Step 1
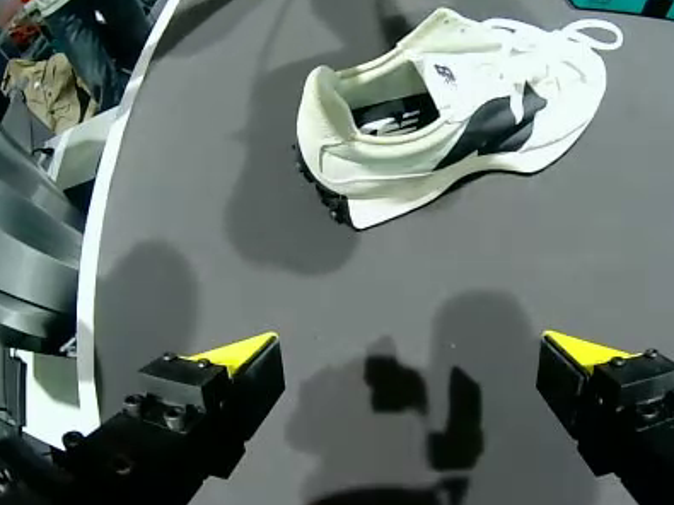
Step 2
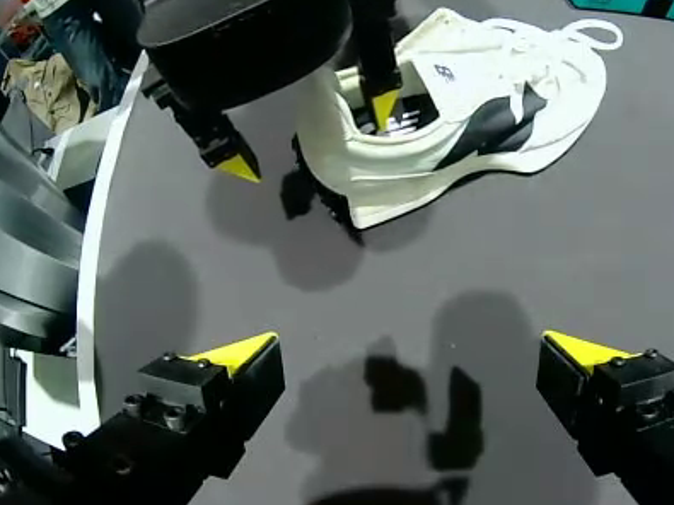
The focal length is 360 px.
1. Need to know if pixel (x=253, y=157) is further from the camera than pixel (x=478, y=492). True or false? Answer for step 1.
True
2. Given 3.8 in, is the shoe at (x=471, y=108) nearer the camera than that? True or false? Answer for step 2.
False
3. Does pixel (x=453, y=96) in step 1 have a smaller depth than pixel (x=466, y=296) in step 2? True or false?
True
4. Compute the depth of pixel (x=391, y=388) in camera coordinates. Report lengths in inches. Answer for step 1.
9.7
